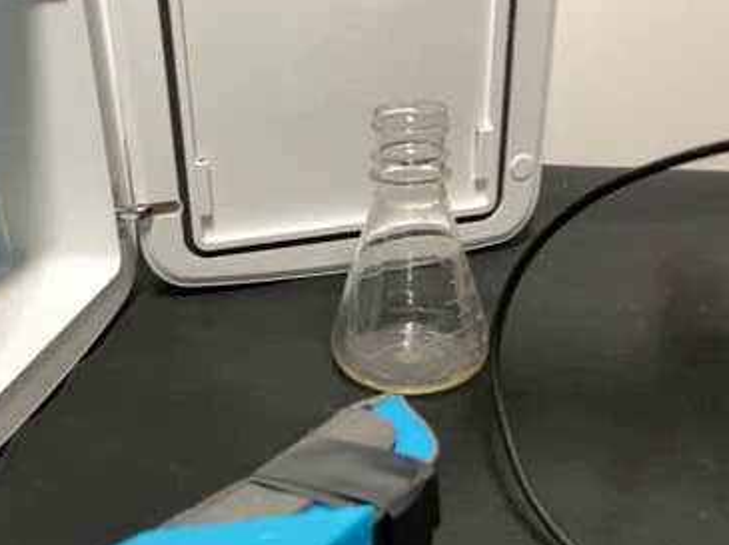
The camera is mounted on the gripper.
the surface at 244,48 or the surface at 422,232 farther away	surface at 244,48
distant one of the surface at 322,60, the surface at 64,98	surface at 322,60
the surface at 266,172 distance from viewpoint (cm)	43.5
range the surface at 422,232 to the surface at 338,116 (cm)	13.2
the surface at 338,116 observed depth (cm)	44.3
depth to the surface at 142,196 (cm)	40.7
d(the surface at 142,196, the surface at 64,98) (cm)	5.7
